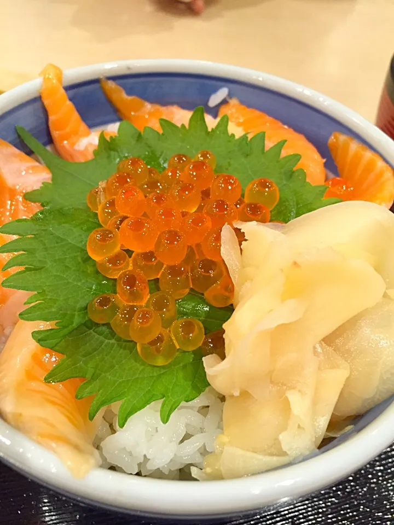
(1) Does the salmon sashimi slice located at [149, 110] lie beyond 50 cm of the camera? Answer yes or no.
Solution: No.
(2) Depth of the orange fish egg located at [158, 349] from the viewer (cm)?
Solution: Its depth is about 14.4 cm.
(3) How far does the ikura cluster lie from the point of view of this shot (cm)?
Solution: 14.9 cm.
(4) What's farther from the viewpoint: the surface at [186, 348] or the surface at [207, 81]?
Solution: The surface at [207, 81] sits farther back.
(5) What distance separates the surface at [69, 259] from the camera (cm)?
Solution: 16.0 cm from the camera.
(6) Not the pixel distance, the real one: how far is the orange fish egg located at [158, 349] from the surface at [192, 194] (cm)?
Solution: 3.7 cm or so.
